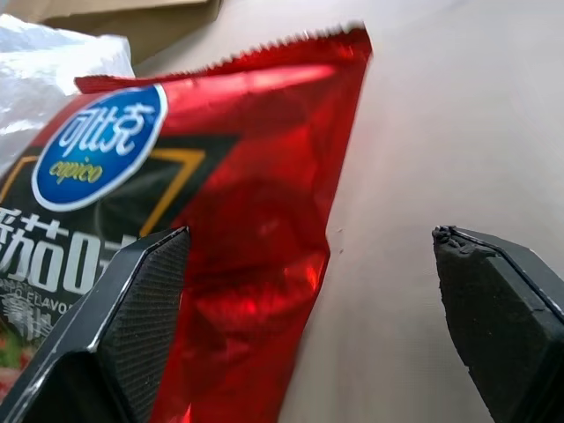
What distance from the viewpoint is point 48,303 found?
4.30 inches

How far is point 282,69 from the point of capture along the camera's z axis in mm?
115

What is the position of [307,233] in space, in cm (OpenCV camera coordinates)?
(0.9, 0.7, 10.7)

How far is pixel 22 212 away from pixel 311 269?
4.18 inches

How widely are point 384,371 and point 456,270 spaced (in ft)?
0.121

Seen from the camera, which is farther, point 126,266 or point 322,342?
point 322,342

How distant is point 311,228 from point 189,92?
0.061 metres

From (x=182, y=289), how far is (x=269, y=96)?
6.6 cm

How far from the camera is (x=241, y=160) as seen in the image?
10.8 centimetres

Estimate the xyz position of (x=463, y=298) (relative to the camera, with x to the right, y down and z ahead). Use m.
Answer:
(0.044, 0.021, 0.083)

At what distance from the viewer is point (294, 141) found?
0.109 meters

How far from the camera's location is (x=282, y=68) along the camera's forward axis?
0.378 feet

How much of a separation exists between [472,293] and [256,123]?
76 millimetres

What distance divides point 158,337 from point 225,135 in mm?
62

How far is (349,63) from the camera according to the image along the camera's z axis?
0.111m

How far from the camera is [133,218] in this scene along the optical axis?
107mm

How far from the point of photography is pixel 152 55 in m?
0.286

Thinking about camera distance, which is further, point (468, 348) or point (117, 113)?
point (117, 113)

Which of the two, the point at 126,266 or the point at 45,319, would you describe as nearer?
the point at 126,266

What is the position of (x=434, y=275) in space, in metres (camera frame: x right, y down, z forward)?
(0.046, 0.019, 0.103)

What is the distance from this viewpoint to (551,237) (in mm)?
102
